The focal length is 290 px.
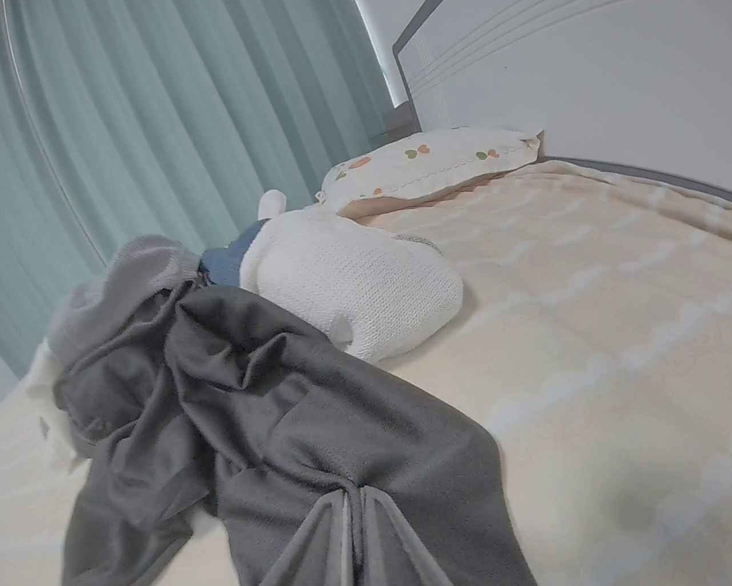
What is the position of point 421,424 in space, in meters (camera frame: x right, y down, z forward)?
(0.024, 0.054, 0.114)

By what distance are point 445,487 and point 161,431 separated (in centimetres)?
17.2

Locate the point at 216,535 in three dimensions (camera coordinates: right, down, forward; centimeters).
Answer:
(-7.5, 11.9, 10.5)

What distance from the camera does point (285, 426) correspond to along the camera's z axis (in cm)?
13.0

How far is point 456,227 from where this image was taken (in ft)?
1.21

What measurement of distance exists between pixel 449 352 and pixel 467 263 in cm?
12.2

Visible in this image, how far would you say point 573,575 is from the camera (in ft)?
0.19

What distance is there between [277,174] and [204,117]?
1.463ft

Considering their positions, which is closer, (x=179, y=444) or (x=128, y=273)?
(x=179, y=444)

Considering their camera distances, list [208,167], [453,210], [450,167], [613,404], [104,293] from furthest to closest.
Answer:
[208,167] > [450,167] > [453,210] > [104,293] > [613,404]

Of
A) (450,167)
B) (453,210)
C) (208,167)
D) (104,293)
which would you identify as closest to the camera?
(104,293)

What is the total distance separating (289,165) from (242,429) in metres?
1.42

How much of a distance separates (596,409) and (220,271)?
27.5 centimetres

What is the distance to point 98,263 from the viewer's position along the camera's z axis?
4.322 ft

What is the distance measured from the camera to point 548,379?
135mm

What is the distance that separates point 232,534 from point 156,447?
85mm

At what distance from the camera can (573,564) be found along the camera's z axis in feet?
0.20

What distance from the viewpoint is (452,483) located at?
3.68 inches

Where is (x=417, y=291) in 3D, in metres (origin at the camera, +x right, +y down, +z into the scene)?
(0.032, -0.002, 0.181)

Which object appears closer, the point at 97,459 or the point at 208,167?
the point at 97,459

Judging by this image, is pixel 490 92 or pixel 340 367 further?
pixel 490 92

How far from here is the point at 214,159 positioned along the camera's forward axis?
4.152 feet

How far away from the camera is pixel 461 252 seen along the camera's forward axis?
295 millimetres
